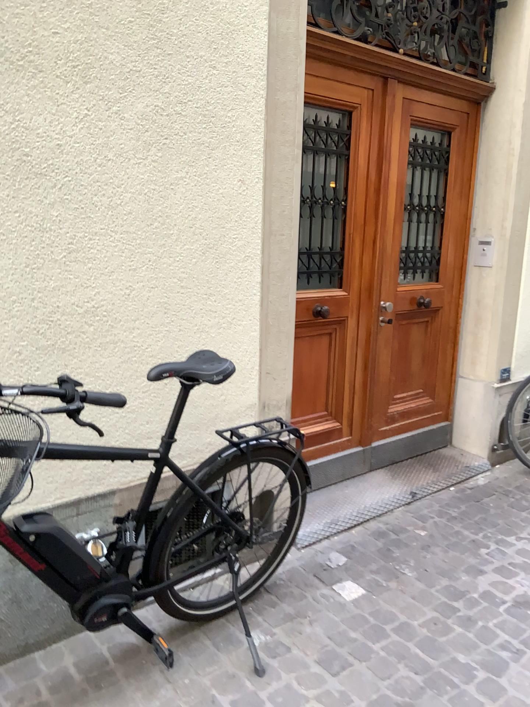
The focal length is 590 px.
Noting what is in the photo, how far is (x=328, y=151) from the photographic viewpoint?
9.43 feet

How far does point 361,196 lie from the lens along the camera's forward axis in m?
3.03

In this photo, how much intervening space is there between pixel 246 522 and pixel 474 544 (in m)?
1.19

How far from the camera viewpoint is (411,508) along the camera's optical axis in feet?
10.2

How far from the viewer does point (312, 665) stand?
6.45 feet

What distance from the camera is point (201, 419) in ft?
7.51

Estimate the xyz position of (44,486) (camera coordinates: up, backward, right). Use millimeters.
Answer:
(-438, -1926, -722)

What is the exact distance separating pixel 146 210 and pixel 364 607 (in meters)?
1.69

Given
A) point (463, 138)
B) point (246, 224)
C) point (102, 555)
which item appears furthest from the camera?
point (463, 138)

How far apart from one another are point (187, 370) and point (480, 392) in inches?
97.0

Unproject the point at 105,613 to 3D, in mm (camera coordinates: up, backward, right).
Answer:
(-786, -1779, -484)

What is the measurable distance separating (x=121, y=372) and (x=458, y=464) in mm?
2353

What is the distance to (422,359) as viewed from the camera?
3641 millimetres

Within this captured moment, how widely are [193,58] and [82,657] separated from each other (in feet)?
6.67

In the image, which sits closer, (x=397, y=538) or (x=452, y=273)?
(x=397, y=538)

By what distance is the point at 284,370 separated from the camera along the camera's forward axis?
2514mm

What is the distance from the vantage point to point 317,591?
238 cm

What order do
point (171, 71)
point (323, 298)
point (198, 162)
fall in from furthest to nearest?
point (323, 298)
point (198, 162)
point (171, 71)

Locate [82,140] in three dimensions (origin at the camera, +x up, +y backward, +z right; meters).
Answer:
(0.64, -1.81, -0.56)

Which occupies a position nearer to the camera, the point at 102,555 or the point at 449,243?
the point at 102,555

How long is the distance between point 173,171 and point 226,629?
1.63 meters

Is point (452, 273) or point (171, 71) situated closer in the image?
point (171, 71)

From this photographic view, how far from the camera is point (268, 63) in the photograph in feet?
7.17
